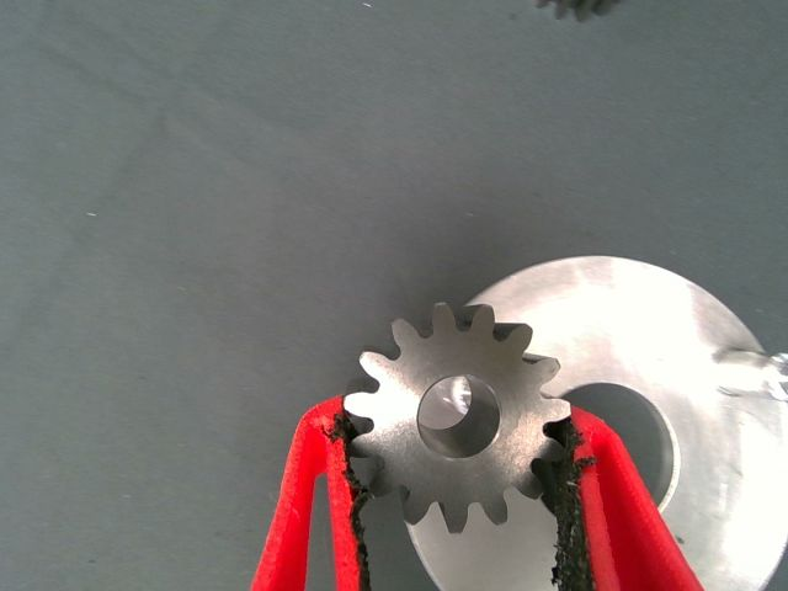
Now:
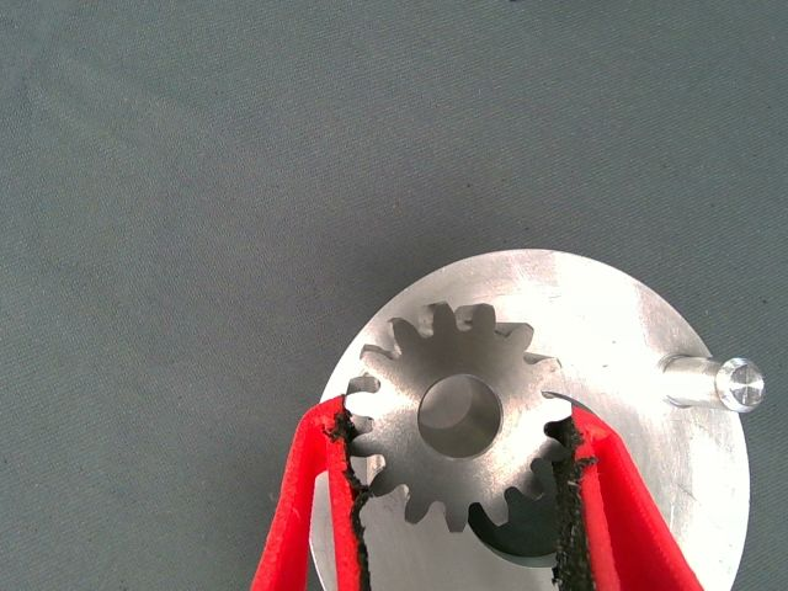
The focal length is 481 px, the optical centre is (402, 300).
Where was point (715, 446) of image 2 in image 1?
[766, 431]
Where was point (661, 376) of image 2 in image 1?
[714, 367]
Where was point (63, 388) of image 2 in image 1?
[198, 368]
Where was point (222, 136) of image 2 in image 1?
[322, 154]
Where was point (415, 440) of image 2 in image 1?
moved
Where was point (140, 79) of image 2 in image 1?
[254, 106]
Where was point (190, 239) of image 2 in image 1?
[297, 244]
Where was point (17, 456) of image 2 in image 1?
[165, 422]
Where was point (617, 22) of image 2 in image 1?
[680, 37]
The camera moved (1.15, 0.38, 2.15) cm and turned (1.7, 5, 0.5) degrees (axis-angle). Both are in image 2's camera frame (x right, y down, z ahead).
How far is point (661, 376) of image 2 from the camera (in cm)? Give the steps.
Match in image 1: (714, 367)
Lens distortion: small
Without the rotation = (714, 367) rotated by (-1.7, -5, -0.5) degrees = (659, 375)
Shift in x = 659 - 661 = -2 px, too small to triangulate
Estimated depth: about 13.8 cm
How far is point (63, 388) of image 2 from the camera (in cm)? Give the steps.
Match in image 1: (198, 368)
Lens distortion: small
Without the rotation = (198, 368) rotated by (-1.7, -5, -0.5) degrees = (146, 388)
Shift in x = 146 - 63 = 83 px
Pixels from centre = 146 - 402 = -256 px
Depth = (focal length * move right - pixels from centre * move ahead) / shift = (481 * 1.15 - (-256) * 2.15) / 83 = (553.15 - (-550.4)) / 83 = 1103.55 / 83 = 13.3 cm
